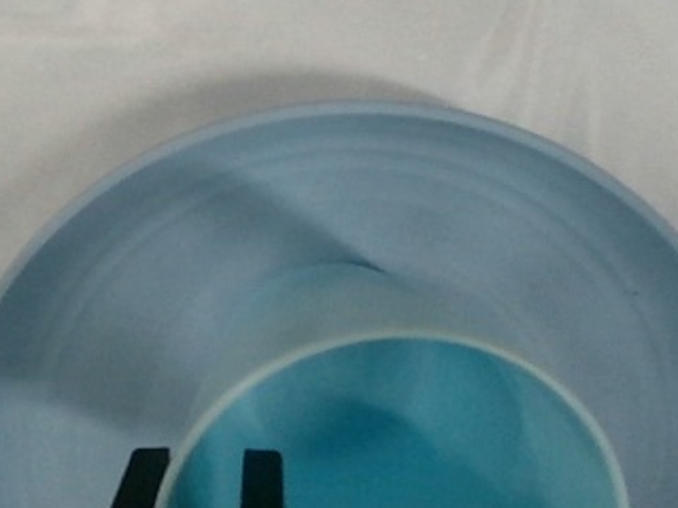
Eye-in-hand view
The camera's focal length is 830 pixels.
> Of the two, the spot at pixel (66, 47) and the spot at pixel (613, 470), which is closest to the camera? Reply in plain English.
The spot at pixel (613, 470) is closer.
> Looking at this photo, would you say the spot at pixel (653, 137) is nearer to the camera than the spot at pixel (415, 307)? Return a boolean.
False
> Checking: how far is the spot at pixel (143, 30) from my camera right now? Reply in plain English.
Close to 18.8 cm.
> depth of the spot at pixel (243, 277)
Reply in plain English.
Close to 20.2 cm.
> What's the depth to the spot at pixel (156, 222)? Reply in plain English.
I'd say 19.4 cm.
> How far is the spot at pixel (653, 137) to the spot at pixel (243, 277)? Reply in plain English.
That's roughly 10.5 cm.
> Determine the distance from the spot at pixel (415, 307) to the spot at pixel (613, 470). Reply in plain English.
~4.9 cm
